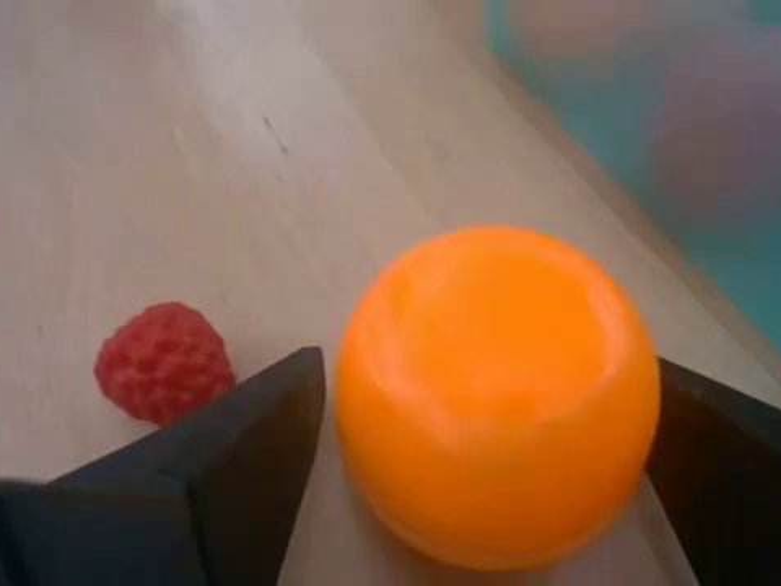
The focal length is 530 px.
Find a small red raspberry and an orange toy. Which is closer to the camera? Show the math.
Small red raspberry: at (161, 363), depth ≈ 10.1 cm
Orange toy: at (498, 373), depth ≈ 7.6 cm
Depths: 7.6 < 10.1
Closer: orange toy
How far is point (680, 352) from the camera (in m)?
0.12
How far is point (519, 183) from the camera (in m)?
0.16
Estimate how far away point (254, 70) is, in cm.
19.0
